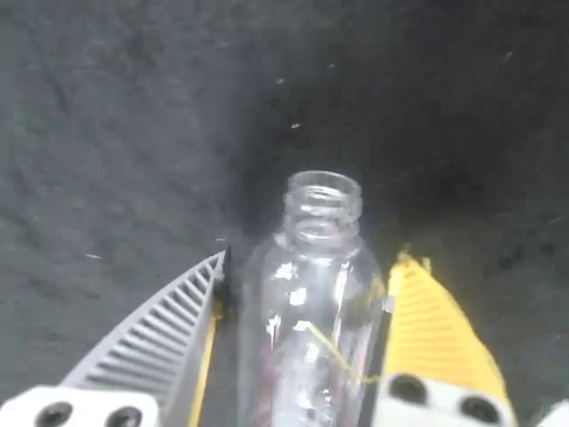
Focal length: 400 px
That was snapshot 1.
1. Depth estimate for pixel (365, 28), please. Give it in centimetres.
10.9 cm
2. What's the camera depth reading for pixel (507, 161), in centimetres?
12.2 cm
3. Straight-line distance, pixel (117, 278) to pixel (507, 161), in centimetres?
13.4 cm
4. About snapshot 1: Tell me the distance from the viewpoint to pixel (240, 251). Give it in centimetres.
13.9 cm
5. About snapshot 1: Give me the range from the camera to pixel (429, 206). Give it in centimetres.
12.9 cm
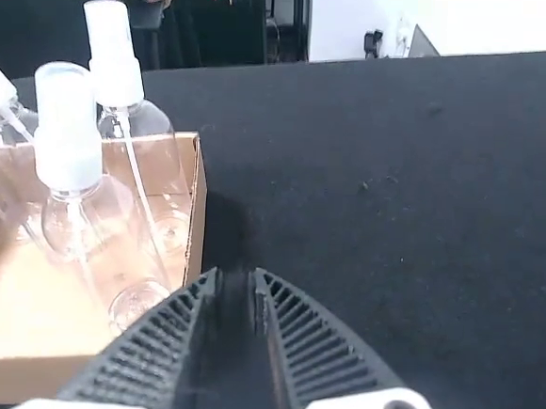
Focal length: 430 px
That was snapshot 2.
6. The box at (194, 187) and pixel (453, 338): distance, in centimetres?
15.8 cm
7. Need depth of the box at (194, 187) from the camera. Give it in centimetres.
24.1 cm
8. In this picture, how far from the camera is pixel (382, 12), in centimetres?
149.6 cm
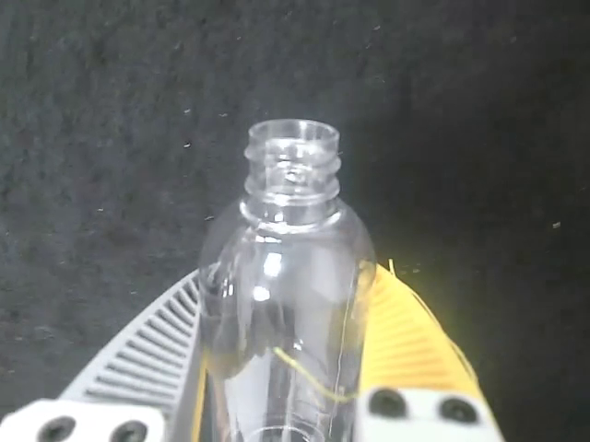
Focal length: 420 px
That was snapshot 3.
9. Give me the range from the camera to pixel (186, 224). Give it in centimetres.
17.7 cm
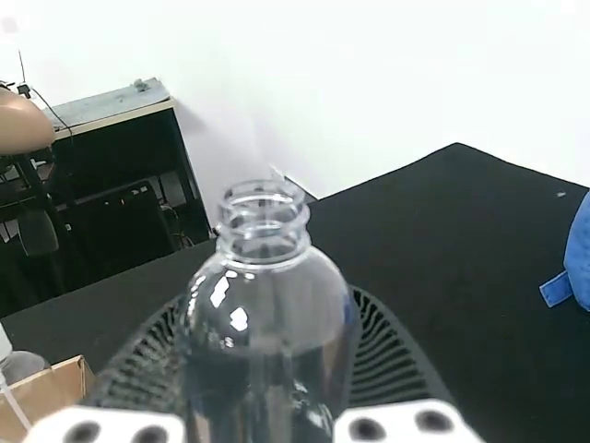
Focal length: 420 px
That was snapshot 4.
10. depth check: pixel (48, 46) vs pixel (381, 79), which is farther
Pixel (48, 46)
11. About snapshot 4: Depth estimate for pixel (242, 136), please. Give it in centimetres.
171.2 cm
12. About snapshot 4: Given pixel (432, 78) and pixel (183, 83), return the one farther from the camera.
Pixel (183, 83)
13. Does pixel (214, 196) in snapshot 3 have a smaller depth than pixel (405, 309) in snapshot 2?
Yes
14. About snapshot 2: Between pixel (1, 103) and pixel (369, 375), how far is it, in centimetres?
21.0 cm
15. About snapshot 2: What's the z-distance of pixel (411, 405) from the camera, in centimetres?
7.8 cm
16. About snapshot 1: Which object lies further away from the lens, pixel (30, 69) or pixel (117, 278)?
Pixel (117, 278)
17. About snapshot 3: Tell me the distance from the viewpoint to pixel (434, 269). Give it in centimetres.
17.7 cm
